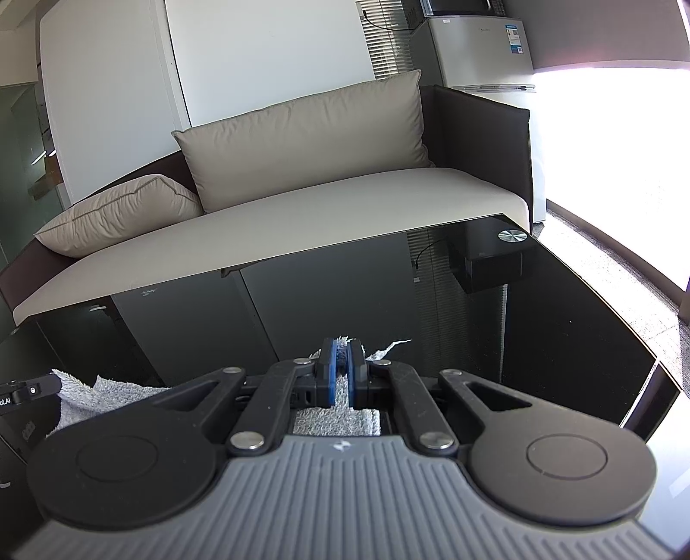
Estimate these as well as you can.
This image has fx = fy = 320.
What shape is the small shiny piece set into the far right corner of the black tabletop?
It is round, like a disc.
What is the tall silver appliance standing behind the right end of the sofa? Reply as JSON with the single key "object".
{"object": "refrigerator"}
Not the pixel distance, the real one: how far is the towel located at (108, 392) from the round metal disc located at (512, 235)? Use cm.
50.8 cm
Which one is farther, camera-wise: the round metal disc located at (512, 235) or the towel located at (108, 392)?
the round metal disc
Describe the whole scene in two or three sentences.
A dark gripper reaches over a glossy black table, with grey fluffy cloth lying by its jaws. Behind the table is a beige sofa with dark sides and two cushions. A refrigerator stands in the back right corner, and bright light comes in from the right.
